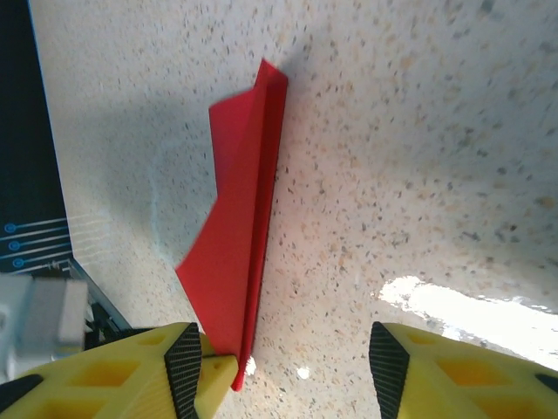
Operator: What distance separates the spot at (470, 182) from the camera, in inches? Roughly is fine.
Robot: 4 in.
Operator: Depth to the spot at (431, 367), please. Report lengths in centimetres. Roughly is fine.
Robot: 6 cm.
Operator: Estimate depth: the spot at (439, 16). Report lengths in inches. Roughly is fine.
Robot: 4 in.
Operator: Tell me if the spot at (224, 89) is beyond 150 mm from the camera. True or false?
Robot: True.
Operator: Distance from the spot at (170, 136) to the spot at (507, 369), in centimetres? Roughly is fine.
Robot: 25 cm.
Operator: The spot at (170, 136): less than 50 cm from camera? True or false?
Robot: True.
